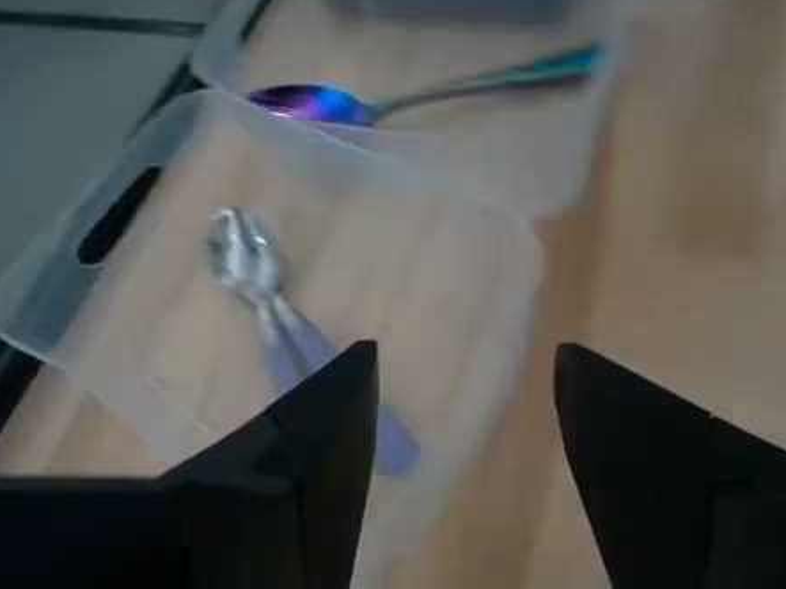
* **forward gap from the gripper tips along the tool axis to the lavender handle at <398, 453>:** 104 millimeters
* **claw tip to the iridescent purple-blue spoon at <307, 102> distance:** 252 millimeters
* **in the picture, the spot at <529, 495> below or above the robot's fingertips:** below
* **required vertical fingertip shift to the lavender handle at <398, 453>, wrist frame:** 97 millimeters down
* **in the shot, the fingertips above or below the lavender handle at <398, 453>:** above
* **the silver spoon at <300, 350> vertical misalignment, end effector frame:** 71 millimeters down
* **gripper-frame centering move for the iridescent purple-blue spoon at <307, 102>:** 76 millimeters left / 37 millimeters up
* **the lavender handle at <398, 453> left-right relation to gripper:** left
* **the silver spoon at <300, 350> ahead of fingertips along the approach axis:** 146 millimeters
